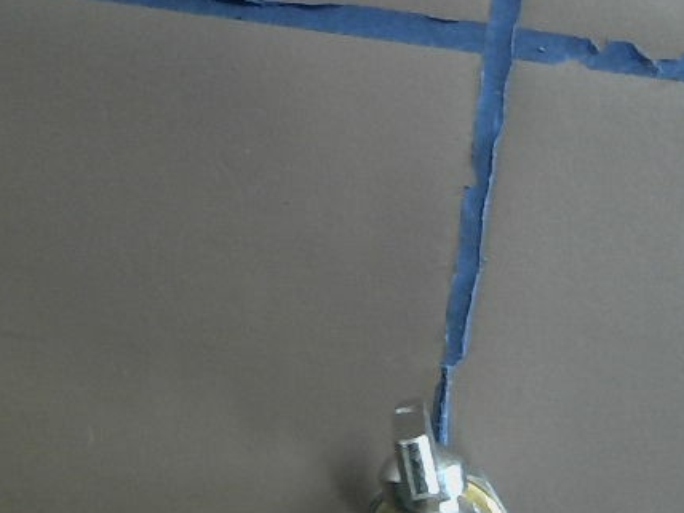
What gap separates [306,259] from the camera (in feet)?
0.792

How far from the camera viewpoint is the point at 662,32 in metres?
0.237

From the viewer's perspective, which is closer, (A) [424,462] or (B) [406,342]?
(A) [424,462]

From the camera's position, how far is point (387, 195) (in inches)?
9.47

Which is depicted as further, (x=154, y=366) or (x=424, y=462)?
(x=154, y=366)

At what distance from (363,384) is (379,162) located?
72 mm

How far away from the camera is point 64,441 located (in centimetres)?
24.3

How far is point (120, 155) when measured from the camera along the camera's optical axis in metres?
0.246

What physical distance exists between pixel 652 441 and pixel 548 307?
5.5 centimetres

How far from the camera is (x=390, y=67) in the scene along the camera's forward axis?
24.2 cm

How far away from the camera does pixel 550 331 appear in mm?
236

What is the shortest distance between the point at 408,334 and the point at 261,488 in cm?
6.8

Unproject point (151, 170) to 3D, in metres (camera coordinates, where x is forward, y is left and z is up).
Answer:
(0.246, 0.061, 0.028)

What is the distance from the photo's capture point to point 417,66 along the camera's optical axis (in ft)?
0.792

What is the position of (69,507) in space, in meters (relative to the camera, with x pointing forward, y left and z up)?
(0.242, 0.087, -0.080)

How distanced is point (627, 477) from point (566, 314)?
0.184 ft

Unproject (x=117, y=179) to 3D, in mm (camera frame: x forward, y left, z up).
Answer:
(246, 72, 25)

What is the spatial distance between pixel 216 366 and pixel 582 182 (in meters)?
0.132

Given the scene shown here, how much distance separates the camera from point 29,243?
9.72 inches

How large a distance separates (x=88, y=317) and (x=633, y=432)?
0.589 ft
